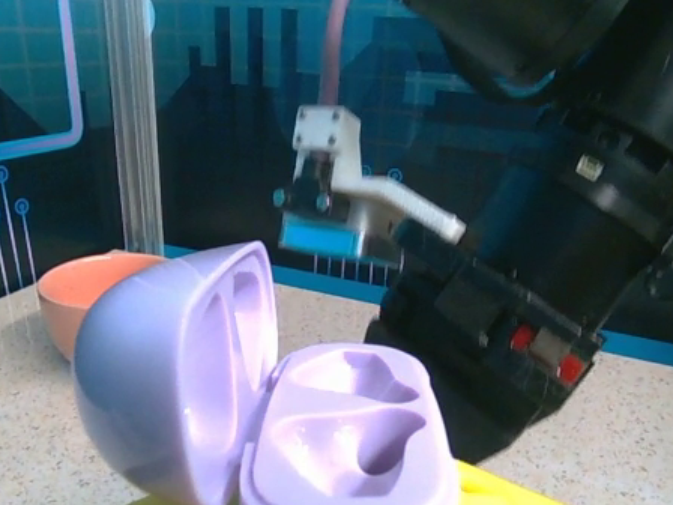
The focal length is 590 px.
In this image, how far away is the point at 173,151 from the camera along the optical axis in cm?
77.3

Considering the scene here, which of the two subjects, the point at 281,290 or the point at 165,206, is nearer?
the point at 281,290

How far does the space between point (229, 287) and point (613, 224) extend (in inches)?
5.40

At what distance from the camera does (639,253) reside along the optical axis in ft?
0.574

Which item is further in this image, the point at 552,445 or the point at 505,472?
the point at 552,445

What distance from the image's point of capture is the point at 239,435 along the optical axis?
65mm

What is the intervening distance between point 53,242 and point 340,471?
2.336 ft

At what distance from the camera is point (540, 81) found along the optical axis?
0.593 feet

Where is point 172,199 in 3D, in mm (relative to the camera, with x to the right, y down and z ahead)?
(-223, -72, 799)

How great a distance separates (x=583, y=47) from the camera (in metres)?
0.163

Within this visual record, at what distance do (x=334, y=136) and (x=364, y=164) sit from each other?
0.472 m

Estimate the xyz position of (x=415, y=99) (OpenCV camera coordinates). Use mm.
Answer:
(85, -164, 638)

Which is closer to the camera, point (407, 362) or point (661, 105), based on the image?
point (407, 362)

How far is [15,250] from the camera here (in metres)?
0.641

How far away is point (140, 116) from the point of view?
2.455 feet

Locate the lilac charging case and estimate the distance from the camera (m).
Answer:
[346,475], 0.061 m

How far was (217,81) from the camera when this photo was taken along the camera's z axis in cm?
71.9

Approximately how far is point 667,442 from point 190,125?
0.622 m
